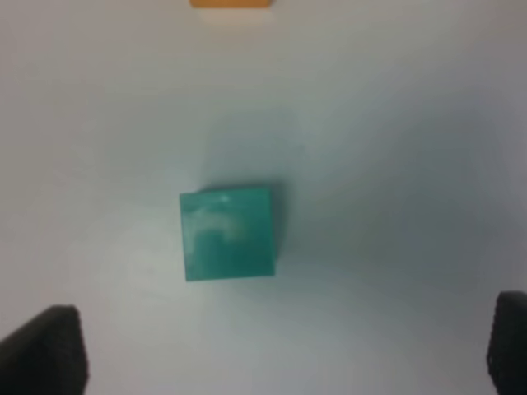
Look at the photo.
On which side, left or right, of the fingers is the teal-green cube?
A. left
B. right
A
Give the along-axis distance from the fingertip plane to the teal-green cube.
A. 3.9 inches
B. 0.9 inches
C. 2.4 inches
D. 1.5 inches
A
